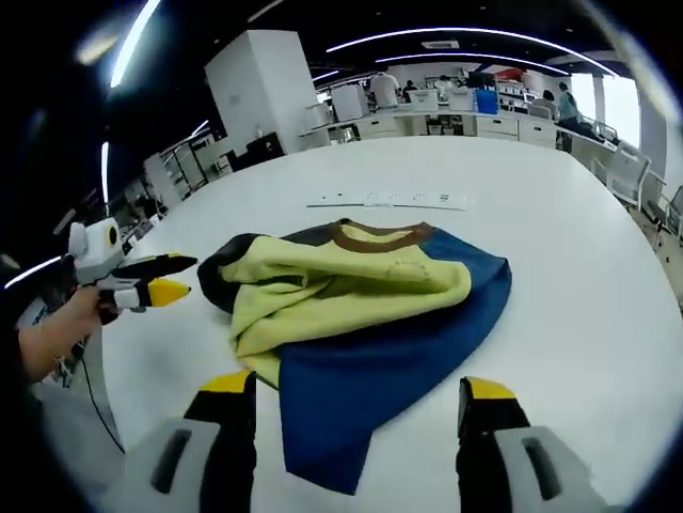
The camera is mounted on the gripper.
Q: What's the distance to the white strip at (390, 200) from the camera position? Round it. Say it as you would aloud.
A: fourteen inches
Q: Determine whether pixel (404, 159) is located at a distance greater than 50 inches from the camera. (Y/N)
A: N
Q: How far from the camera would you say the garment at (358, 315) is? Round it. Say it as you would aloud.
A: seven inches
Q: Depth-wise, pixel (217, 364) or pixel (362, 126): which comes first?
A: pixel (217, 364)
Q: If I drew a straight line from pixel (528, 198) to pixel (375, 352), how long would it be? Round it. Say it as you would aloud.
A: fourteen inches
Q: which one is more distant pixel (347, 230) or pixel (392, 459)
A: pixel (347, 230)
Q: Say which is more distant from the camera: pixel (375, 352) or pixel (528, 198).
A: pixel (528, 198)
